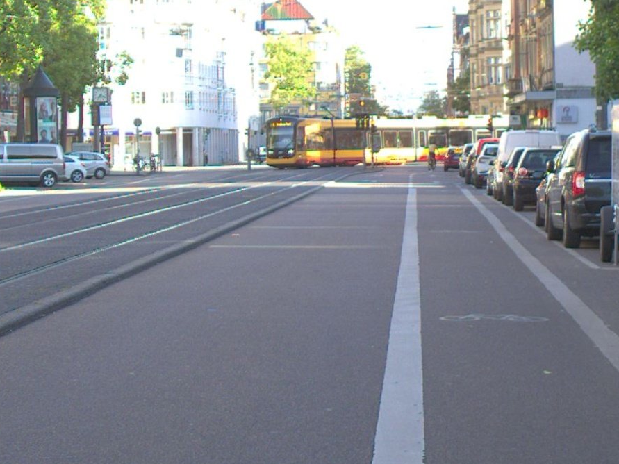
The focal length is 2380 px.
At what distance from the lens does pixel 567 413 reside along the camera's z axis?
1321 centimetres

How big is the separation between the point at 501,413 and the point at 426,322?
6199mm

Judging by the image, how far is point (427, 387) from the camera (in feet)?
47.8

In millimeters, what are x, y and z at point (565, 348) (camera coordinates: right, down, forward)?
(1842, 829, 17234)

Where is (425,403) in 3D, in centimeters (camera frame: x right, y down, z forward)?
(66, 97, 1360)

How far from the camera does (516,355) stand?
16.7 metres

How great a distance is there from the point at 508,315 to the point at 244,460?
934 centimetres

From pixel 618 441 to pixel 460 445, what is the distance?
0.83 meters

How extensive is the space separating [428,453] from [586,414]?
1.93m

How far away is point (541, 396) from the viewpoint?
46.3 feet

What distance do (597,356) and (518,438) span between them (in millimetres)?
4525

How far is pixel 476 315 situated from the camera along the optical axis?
20346 mm

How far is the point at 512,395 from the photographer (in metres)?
14.1

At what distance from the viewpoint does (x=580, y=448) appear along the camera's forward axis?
11.7 metres

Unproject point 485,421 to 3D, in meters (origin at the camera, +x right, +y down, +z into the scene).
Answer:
(0.95, 1.01, 12.87)

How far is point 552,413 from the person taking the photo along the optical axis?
1316 cm

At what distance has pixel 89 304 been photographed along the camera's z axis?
21.4m
